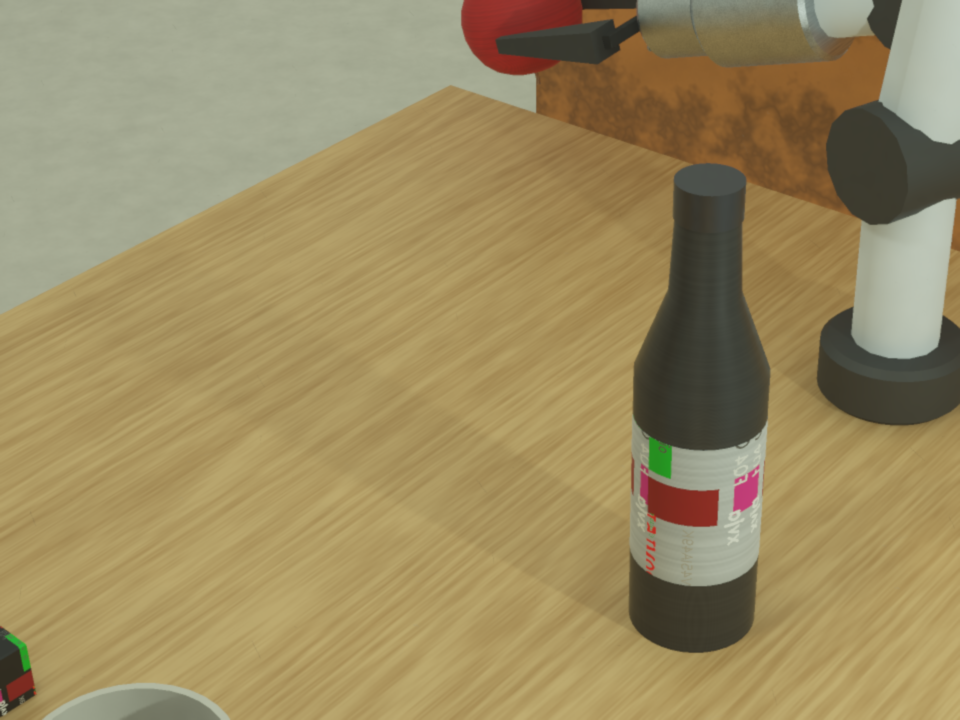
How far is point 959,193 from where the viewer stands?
987 millimetres

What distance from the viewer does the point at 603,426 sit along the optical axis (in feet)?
3.437

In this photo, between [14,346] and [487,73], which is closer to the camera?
[14,346]

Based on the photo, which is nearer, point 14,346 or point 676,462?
point 676,462

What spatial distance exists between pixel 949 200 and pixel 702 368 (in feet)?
0.813

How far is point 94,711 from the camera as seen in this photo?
71.9cm

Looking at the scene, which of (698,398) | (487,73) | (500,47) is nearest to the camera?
(698,398)

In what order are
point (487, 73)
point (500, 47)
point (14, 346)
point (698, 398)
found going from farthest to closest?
point (487, 73)
point (500, 47)
point (14, 346)
point (698, 398)

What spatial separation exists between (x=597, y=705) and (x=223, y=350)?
370mm

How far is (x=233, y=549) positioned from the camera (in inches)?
37.94

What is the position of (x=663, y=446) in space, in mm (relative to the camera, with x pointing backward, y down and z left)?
(-833, 38, -80)

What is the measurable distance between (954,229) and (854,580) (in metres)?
0.478

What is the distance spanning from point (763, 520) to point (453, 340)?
241 millimetres

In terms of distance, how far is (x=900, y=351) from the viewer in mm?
1031

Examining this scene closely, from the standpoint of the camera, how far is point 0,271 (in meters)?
2.862

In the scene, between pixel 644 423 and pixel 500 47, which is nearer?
pixel 644 423

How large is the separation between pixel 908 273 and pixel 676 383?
0.243 meters

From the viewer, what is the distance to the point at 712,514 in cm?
84.5

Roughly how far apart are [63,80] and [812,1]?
8.322 ft

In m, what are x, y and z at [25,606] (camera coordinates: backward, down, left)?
(-0.930, 0.120, 0.221)

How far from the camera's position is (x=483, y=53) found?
49.87 inches

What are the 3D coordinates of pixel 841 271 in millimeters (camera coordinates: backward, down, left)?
(-1184, -55, -224)

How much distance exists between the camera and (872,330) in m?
1.031
